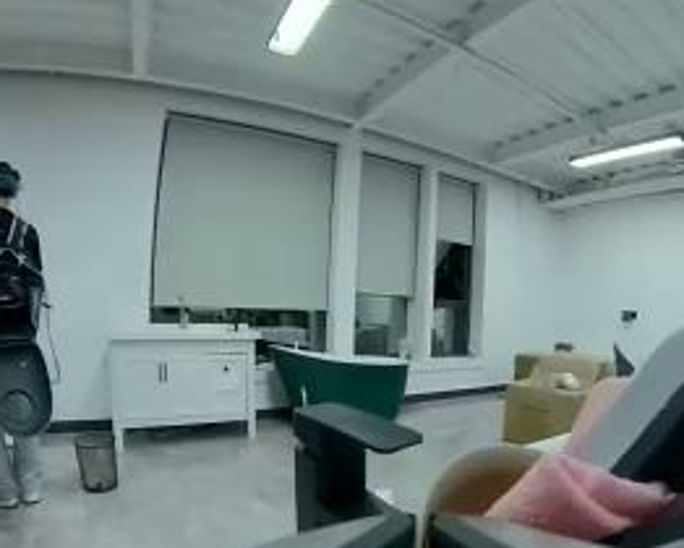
Let me know the depth of the point at (379, 37). Use m. Answer in a sentence. Answer: The point at (379, 37) sits about 2.66 m away.
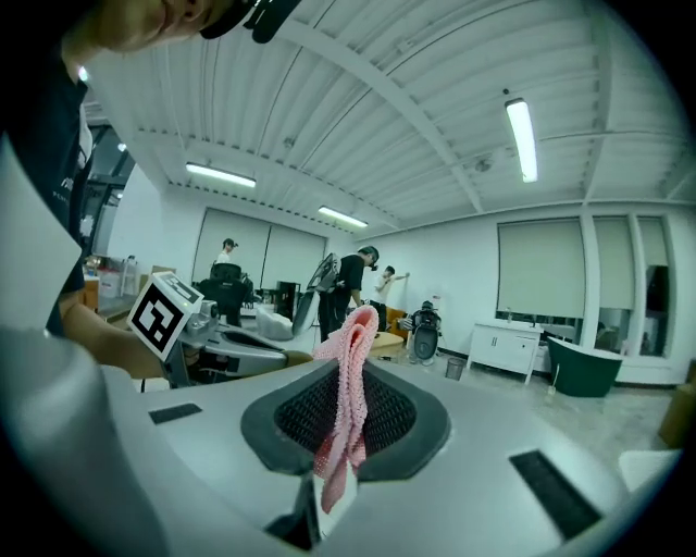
Let me know the depth of the point at (487, 304). Use m. Answer in a sentence. Answer: The point at (487, 304) sits about 2.43 m away.
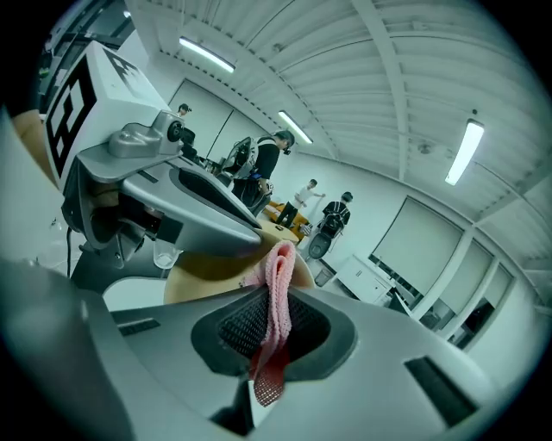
Let me know the depth of the point at (381, 236). Use m. Answer in a sentence. Answer: The point at (381, 236) sits about 2.51 m away.
